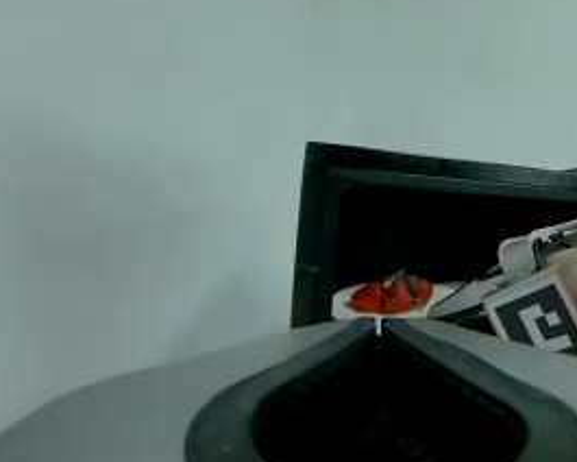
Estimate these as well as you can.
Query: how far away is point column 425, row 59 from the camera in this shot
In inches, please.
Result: Around 35.7 inches
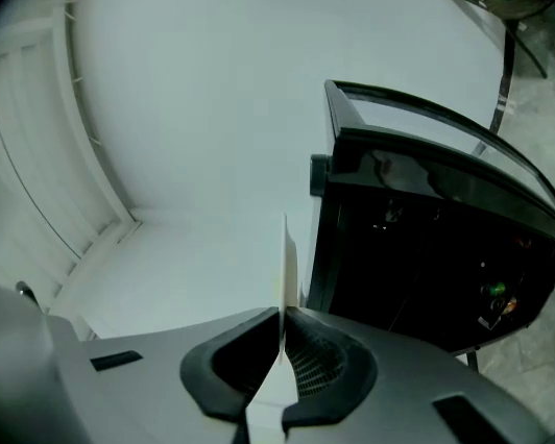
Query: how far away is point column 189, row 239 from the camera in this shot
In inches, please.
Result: Around 43.0 inches
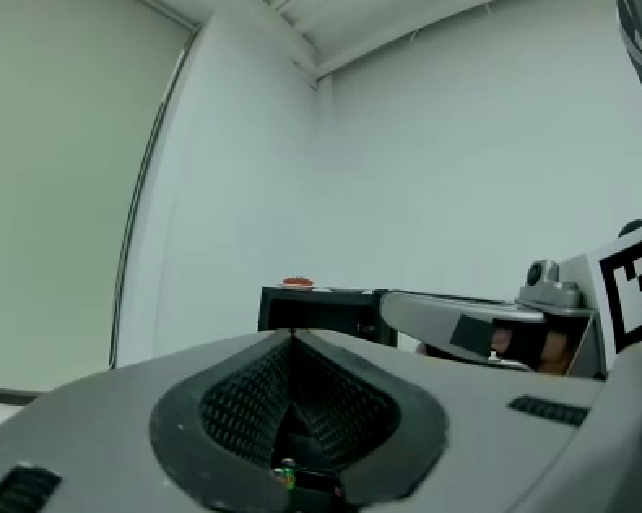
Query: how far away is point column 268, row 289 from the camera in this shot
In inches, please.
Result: Around 29.8 inches
